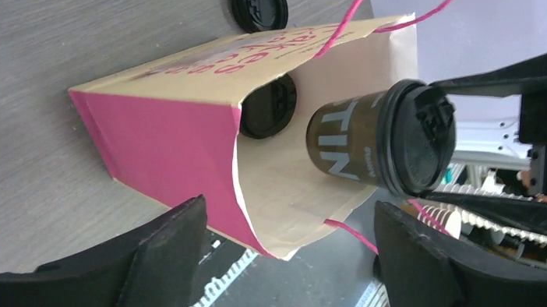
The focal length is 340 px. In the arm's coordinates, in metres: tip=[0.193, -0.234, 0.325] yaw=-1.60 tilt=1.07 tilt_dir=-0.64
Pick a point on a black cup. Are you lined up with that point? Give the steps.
Black cup: at (380, 135)
Going straight down, the gripper lands at: (84, 162)
Error right in the picture ≈ 0.092 m
Error up in the picture ≈ 0.030 m
Picture right, in the arm's axes = (cos(yaw), sin(yaw)) = (cos(-1.60), sin(-1.60)) = (-0.029, -1.000)
Picture up, in the arm's axes = (-sin(yaw), cos(yaw)) = (1.000, -0.029)
Move = error right * picture right + error up * picture up = 0.092 * (-0.029, -1.000) + 0.030 * (1.000, -0.029) = (0.027, -0.093) m
Target = tip + move = (0.193, -0.234) + (0.027, -0.093) = (0.220, -0.327) m
Length of the move = sqrt(0.027^2 + (-0.093)^2) = 0.097 m
Lined up (within 0.02 m)? 0.097 >= 0.02, so no
